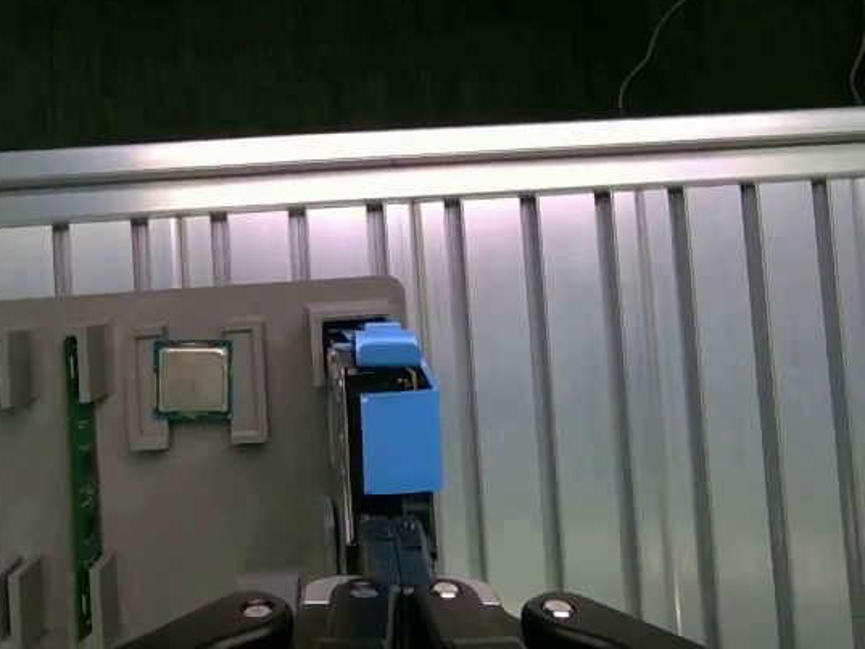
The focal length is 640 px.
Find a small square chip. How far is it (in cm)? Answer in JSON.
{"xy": [194, 367], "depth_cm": 29.7}
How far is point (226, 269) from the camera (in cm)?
32.1
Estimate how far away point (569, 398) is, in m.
0.324
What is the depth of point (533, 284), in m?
0.329
